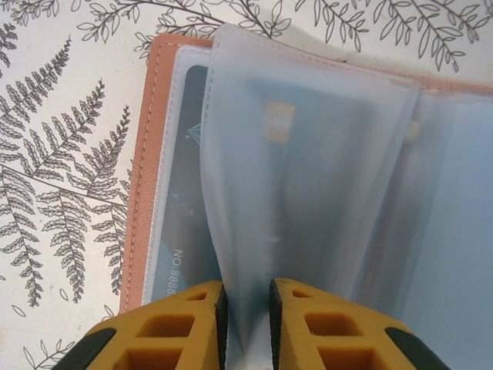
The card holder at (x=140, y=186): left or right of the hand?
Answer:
My answer: left.
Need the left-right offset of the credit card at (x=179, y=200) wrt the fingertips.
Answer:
Maybe 2.2 cm to the left.
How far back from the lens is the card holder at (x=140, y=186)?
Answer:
It's 10.3 cm away.
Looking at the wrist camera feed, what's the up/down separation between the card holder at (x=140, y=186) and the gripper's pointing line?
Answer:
2.6 cm up relative to the gripper axis.
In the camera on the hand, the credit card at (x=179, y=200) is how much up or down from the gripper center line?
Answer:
2.6 cm up relative to the gripper axis.
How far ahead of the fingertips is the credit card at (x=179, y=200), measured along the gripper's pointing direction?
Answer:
Around 1.4 cm forward.
